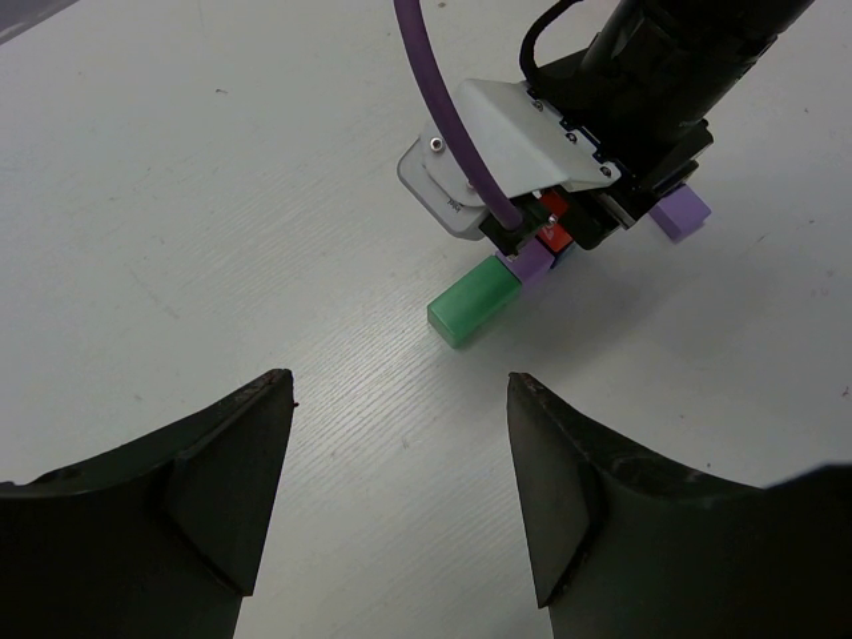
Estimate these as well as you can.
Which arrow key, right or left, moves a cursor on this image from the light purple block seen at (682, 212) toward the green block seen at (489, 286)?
Left
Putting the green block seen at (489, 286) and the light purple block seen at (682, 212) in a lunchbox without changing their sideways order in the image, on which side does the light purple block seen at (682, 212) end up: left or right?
Right
